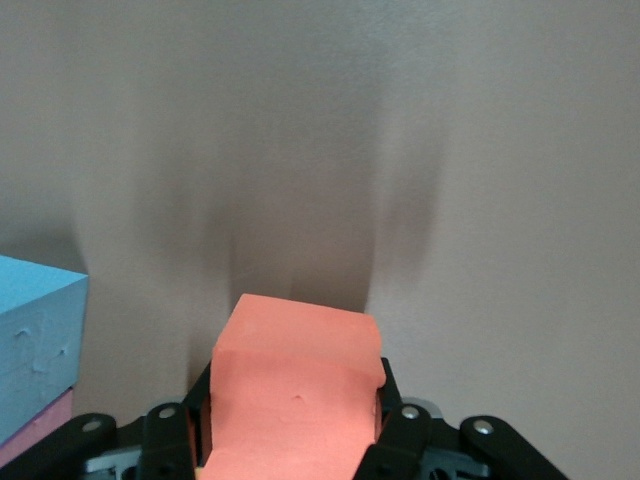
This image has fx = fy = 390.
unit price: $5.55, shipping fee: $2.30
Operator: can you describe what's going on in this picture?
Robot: a black robot gripper is at the bottom of the view with a salmon-orange block between its fingers. on the left there's a light blue block above a pink one, and the background is a plain grey surface with soft shadows.
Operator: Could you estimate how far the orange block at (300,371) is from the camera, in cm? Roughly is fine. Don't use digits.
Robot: thirteen centimetres
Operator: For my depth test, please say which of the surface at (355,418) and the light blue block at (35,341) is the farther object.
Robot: the light blue block at (35,341)
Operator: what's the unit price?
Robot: $5.55
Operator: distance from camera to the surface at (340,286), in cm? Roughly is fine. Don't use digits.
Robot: nineteen centimetres
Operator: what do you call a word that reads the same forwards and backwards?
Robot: it's called a palindrome, like "level".
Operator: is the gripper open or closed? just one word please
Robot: closed
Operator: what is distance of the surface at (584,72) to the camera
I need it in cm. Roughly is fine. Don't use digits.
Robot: seventeen centimetres
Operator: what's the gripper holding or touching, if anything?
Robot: a salmon-orange block
